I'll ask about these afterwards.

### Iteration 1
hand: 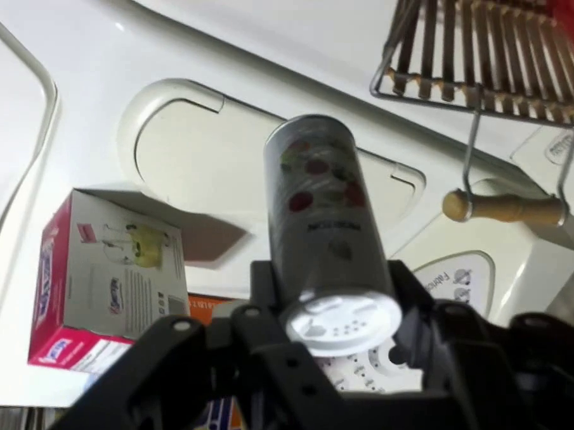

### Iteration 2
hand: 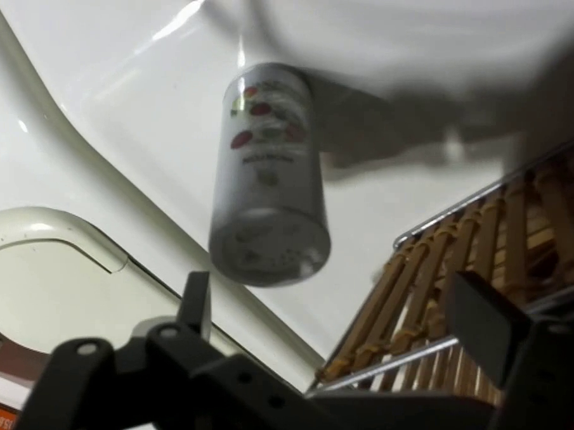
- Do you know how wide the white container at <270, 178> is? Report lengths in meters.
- Around 0.038 m, I'd say.
